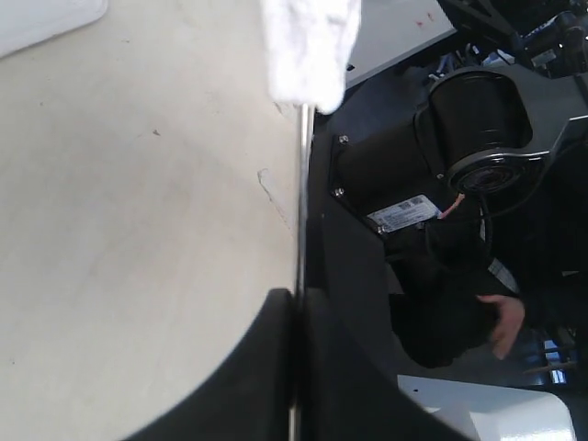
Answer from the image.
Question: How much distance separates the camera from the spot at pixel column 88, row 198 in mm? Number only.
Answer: 254

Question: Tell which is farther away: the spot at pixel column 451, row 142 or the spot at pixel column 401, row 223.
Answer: spot at pixel column 401, row 223

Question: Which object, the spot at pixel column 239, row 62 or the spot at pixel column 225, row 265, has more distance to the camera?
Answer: spot at pixel column 239, row 62

